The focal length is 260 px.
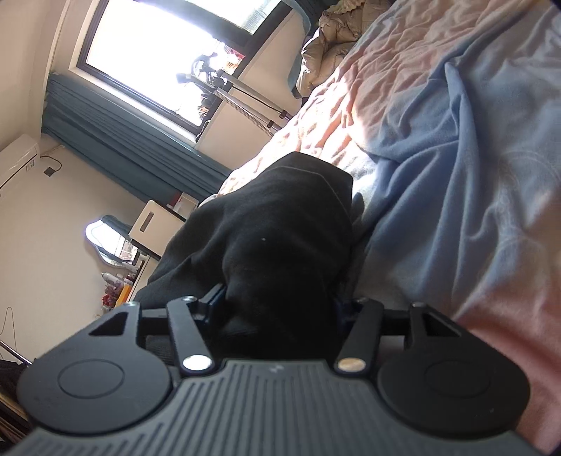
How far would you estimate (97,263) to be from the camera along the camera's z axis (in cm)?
153.8

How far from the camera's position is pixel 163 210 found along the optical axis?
61.18 inches

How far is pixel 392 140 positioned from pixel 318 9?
4.618 feet

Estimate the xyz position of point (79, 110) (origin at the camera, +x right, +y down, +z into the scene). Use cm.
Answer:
(-160.3, -94.9, 155.5)

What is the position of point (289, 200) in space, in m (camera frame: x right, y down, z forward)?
(0.008, -0.013, 0.139)

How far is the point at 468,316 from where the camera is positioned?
97 mm

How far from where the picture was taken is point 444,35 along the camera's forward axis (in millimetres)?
226

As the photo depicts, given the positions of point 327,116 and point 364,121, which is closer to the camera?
point 364,121

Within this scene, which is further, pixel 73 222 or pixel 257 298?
pixel 73 222

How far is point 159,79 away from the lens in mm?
1671

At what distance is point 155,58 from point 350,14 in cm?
147.9

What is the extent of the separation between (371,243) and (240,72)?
1.73 metres

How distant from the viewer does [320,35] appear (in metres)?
0.91

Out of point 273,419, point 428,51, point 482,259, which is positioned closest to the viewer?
point 273,419

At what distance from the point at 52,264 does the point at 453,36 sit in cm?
211.1

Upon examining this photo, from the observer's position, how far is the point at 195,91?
1760mm

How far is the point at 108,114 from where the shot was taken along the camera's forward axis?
1.60 m
